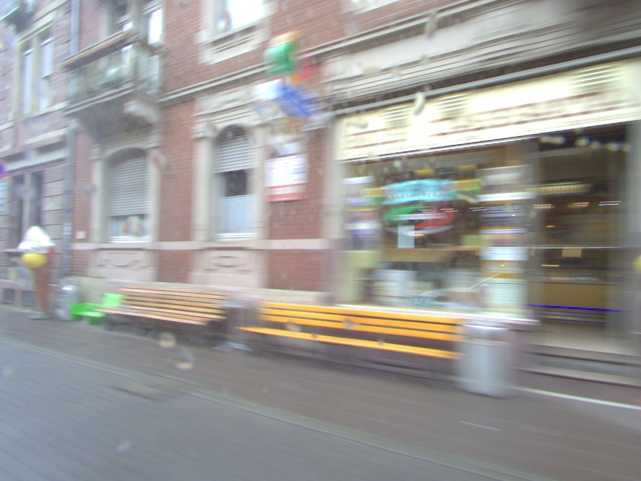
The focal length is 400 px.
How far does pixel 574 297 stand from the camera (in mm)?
6669

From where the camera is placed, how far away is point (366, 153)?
18.5 ft

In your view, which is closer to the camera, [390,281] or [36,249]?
[390,281]

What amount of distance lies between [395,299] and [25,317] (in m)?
8.57

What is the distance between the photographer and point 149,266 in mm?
8141

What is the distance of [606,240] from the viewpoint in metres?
6.74

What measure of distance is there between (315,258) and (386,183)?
1.77 m

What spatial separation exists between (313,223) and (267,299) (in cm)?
141

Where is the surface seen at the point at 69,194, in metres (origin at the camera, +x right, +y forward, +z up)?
(-6.15, 9.85, 1.08)

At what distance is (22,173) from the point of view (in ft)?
36.9

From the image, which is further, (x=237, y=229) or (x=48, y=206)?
(x=48, y=206)

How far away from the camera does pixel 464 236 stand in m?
8.03

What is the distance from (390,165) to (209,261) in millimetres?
3597

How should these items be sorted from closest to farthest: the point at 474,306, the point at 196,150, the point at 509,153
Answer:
the point at 509,153, the point at 474,306, the point at 196,150

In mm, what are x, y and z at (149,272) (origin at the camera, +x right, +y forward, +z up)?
(-3457, 8096, -618)

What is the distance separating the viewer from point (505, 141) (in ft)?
15.5

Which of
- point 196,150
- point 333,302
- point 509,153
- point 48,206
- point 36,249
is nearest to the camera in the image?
point 509,153

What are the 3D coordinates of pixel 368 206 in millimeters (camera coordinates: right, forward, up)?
(756, 6287, 514)

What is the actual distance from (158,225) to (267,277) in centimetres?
303

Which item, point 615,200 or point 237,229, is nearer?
point 237,229

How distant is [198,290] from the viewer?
7.25m

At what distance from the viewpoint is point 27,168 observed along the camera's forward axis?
11.0 meters

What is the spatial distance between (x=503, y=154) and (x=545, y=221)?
5.06m
